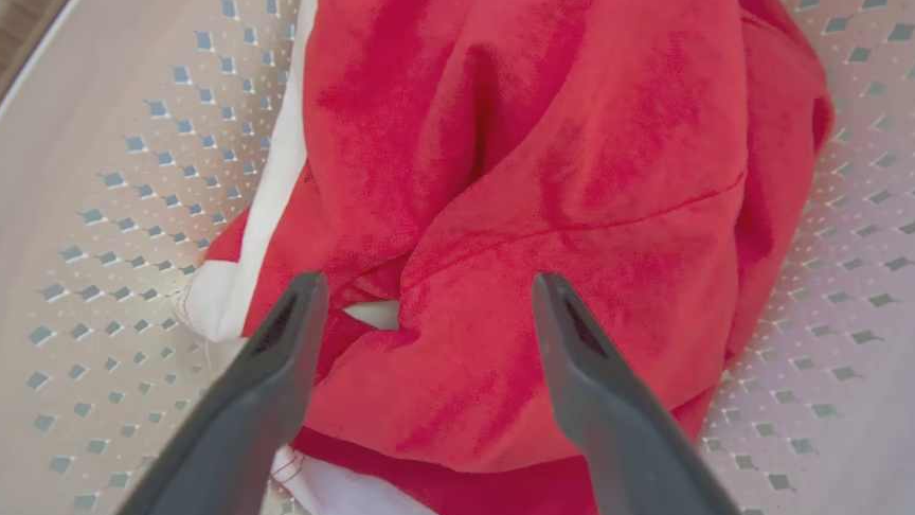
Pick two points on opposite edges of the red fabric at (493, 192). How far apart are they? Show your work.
True size ≈ 15.8 cm
Edge pixels: (305, 130), (771, 285)
Size in pixels = sqrt((771 - 305)^2 + (285 - 130)^2) = 491 px
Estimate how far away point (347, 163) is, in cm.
17.1
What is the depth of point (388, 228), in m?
0.174
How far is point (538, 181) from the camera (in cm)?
14.5
